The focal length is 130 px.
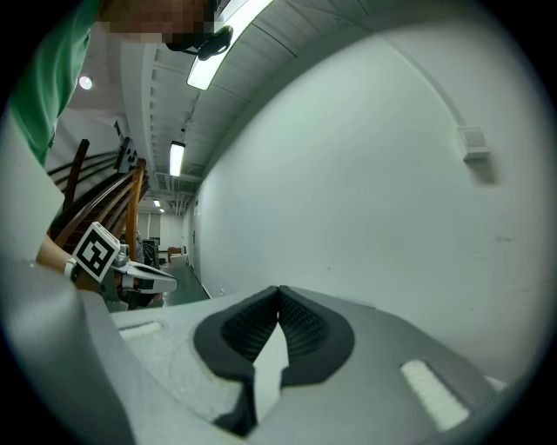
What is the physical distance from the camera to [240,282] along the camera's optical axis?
39.25 inches

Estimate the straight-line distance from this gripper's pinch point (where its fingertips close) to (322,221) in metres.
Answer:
0.445

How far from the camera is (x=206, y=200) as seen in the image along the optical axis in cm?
233.9

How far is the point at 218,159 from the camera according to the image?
2.033 metres

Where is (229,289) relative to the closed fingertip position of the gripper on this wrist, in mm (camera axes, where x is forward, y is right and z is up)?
(1073, -487, -654)

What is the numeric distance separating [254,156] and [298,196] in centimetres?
64.1

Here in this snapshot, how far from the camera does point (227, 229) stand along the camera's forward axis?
1294 mm

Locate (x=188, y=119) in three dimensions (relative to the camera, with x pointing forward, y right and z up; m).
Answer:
(1.448, -1.352, 1.506)

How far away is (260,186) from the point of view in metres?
0.884

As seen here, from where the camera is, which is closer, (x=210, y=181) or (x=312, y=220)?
(x=312, y=220)

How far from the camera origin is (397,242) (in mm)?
303

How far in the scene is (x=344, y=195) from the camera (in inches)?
17.59

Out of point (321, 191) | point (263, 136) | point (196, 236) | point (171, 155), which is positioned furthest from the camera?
point (196, 236)

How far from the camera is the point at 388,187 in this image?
0.332m

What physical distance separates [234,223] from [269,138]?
77.9 centimetres

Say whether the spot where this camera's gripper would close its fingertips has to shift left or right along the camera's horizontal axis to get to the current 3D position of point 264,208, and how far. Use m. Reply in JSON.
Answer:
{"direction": "left", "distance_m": 0.085}

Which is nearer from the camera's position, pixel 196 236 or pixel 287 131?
pixel 287 131

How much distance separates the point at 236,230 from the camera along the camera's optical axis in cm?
112.5

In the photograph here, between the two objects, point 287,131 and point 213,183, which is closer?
point 287,131

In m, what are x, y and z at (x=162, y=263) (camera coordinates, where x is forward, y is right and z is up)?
(4.441, -5.055, -1.928)

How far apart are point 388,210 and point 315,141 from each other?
1.466 ft

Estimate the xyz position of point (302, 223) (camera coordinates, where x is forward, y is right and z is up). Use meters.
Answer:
(0.585, 0.108, -0.019)

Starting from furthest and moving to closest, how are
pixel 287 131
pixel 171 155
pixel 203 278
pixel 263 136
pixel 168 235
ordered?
1. pixel 168 235
2. pixel 203 278
3. pixel 171 155
4. pixel 263 136
5. pixel 287 131

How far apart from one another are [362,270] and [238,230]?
962 millimetres

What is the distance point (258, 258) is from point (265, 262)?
6.9cm

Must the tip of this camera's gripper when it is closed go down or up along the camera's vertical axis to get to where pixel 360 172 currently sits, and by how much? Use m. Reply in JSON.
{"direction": "up", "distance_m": 0.219}

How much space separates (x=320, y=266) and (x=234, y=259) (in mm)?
853
